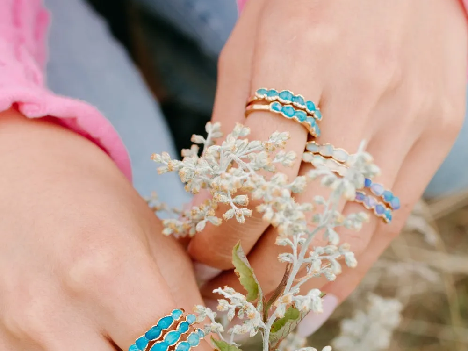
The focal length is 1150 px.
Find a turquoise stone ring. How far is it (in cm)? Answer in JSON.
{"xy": [287, 107], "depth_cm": 31.7}
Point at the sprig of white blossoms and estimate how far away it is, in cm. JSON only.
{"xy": [301, 256], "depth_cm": 28.5}
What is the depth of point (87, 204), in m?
0.326
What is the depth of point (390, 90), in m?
0.336
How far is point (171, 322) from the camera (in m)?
0.308
